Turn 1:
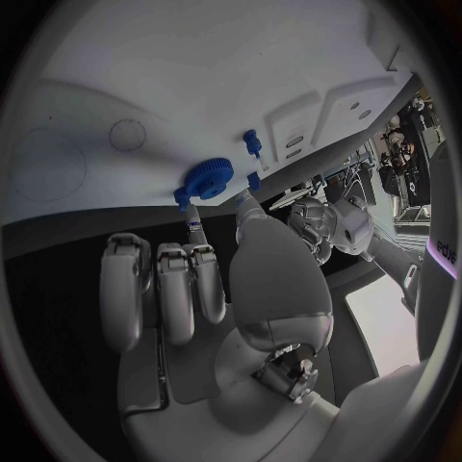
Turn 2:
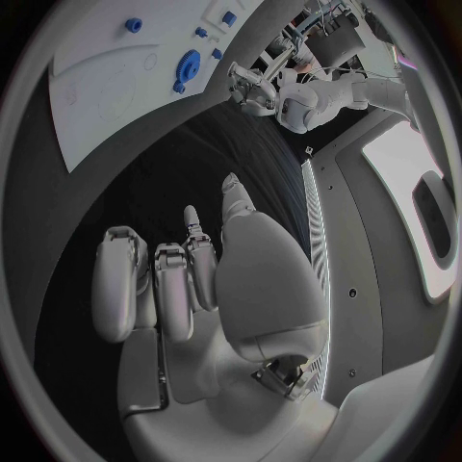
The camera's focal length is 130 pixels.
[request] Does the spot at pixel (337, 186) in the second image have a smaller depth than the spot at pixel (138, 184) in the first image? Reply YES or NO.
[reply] NO
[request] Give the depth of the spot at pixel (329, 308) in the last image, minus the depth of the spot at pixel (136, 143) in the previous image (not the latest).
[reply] 94.8 centimeters
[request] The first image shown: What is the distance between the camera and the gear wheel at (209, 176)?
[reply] 13.5 centimeters
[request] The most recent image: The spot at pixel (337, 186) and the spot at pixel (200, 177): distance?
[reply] 224.7 centimeters
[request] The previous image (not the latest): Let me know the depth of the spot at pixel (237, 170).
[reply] 17.4 centimeters
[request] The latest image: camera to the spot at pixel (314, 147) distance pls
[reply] 245.4 centimeters
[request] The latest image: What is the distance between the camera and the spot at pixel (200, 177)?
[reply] 59.1 centimeters
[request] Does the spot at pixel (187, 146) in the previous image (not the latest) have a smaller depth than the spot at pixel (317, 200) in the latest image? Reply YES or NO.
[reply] YES
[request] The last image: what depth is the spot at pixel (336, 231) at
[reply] 136.8 centimeters
